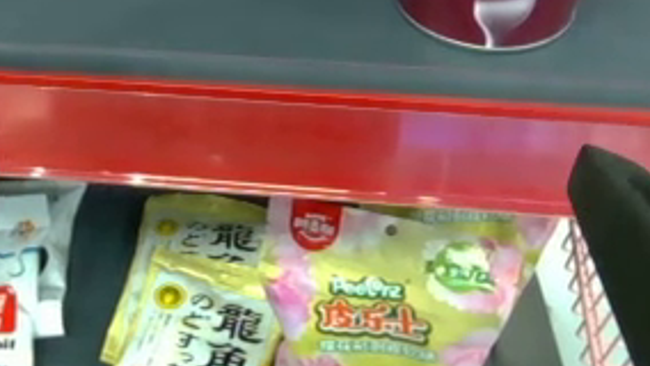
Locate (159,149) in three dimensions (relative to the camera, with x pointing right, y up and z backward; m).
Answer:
(-0.061, 0.012, -0.269)

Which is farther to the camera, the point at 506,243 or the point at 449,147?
the point at 506,243

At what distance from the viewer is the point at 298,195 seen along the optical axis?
0.277 meters

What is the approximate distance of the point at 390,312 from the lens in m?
0.522

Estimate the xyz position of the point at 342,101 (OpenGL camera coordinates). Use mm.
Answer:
(5, 28, -267)

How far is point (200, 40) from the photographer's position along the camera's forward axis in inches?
10.73

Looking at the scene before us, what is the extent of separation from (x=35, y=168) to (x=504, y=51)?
0.578ft

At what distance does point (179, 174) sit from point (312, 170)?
0.159ft

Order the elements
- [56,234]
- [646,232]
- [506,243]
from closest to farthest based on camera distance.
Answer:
1. [646,232]
2. [506,243]
3. [56,234]

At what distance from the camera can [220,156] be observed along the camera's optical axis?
27.1 cm

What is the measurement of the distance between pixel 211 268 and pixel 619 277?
1.888 feet

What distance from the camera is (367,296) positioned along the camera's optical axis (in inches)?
20.50

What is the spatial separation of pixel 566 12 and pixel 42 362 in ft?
1.705

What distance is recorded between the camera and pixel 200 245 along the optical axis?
0.691 m

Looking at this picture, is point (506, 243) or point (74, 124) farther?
point (506, 243)

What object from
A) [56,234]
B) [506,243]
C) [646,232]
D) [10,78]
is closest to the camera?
[646,232]

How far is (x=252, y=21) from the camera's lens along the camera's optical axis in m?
0.283

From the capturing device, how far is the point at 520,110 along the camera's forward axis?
271 mm

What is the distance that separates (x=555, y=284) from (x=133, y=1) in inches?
42.30

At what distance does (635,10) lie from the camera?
299 millimetres

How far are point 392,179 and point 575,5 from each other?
0.289ft

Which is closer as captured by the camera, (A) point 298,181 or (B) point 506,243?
(A) point 298,181

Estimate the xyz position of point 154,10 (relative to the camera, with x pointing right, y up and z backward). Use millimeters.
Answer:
(-67, 67, -286)
